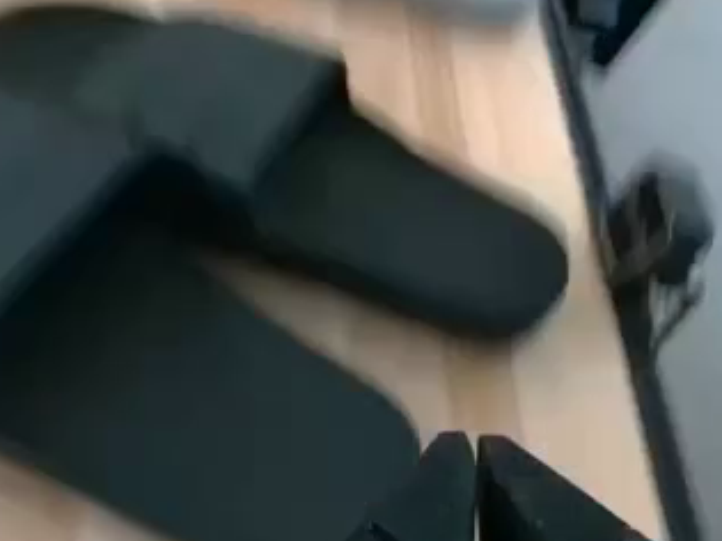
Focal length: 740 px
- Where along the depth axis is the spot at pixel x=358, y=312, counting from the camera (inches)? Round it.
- 13 in.
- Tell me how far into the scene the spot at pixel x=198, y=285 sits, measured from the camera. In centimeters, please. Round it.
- 27 cm.
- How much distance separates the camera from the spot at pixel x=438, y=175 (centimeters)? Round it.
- 34 cm.
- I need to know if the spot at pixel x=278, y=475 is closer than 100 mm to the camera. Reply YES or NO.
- NO.
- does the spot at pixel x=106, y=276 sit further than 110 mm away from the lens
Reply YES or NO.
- YES.
